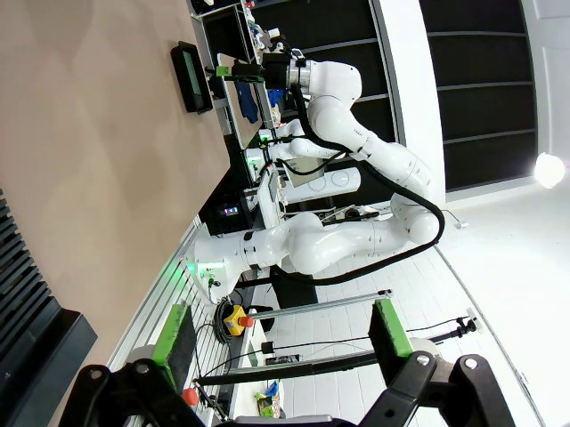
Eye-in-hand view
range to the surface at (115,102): 41 cm
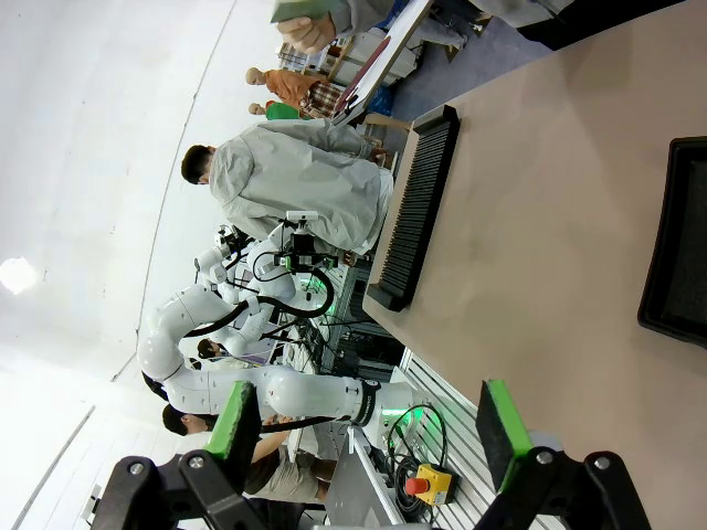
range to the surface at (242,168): 149 cm
